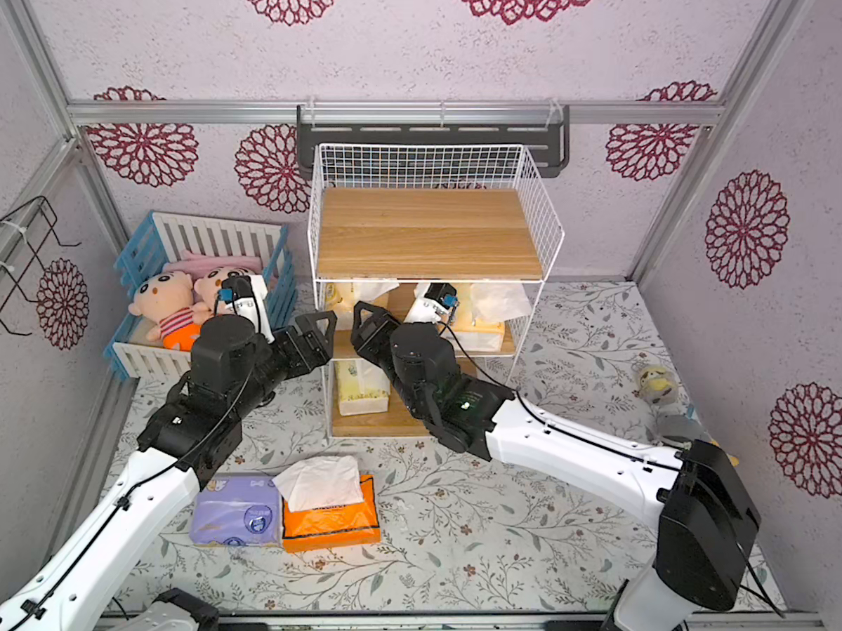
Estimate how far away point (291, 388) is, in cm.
104.8
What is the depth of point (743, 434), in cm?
92.8
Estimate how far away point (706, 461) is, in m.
0.462
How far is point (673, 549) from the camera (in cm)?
46.0
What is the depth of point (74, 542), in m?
0.444
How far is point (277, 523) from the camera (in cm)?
81.4
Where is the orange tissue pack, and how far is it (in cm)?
(329, 504), 82.0 cm
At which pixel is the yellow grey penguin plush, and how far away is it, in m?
(658, 384), 0.997 m
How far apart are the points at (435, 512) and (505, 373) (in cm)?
33.9
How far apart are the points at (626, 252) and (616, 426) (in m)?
0.470
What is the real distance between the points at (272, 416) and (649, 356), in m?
0.795
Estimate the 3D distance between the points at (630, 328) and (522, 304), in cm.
53.1
